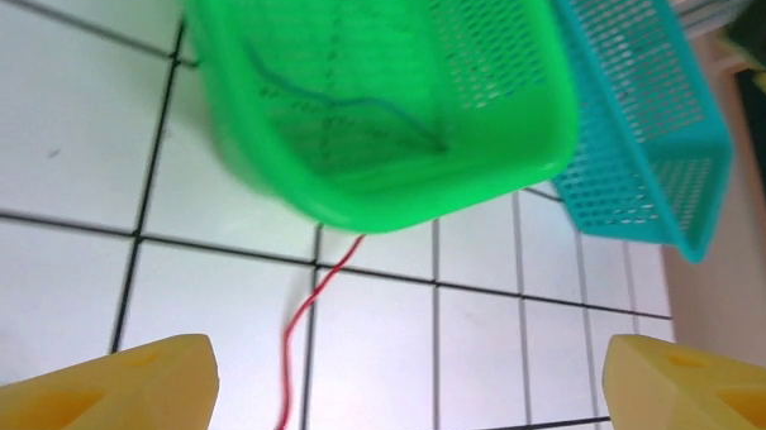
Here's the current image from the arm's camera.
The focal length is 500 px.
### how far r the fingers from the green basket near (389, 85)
300 mm

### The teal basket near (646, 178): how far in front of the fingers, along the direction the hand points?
289 mm

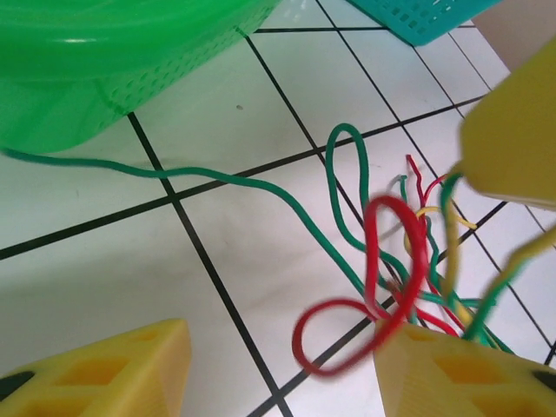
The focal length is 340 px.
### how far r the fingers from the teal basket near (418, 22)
333 mm

